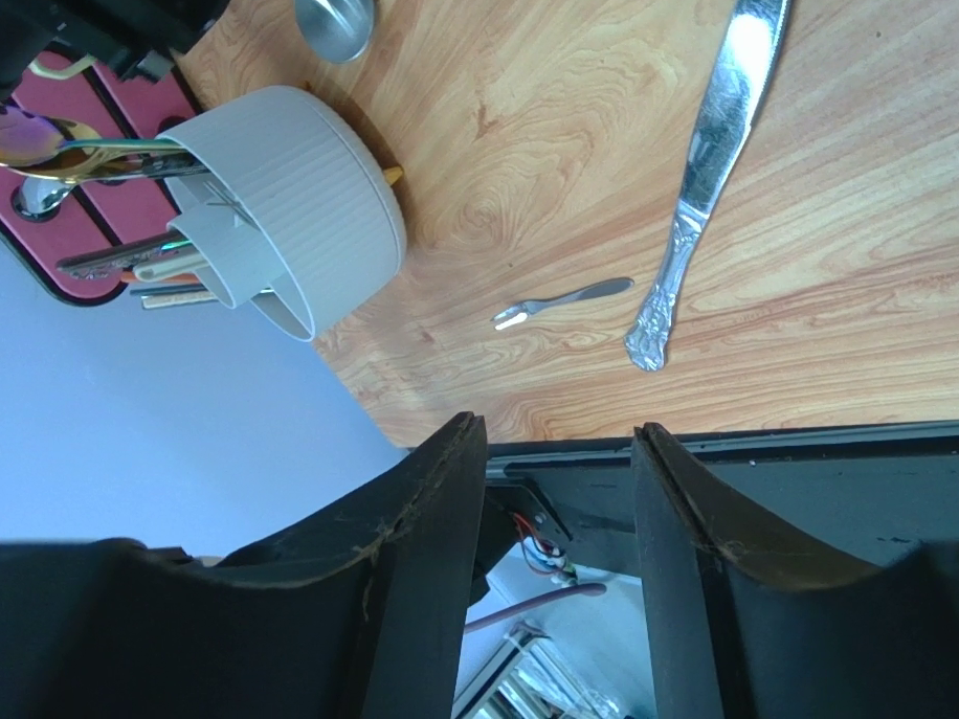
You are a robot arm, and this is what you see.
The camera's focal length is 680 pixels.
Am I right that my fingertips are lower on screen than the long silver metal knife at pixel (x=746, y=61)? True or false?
true
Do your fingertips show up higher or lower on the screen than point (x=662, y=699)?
higher
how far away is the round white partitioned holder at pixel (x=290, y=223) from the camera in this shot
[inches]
14.5
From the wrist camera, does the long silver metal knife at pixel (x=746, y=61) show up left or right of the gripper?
right
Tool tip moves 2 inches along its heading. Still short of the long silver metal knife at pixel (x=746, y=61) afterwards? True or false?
true
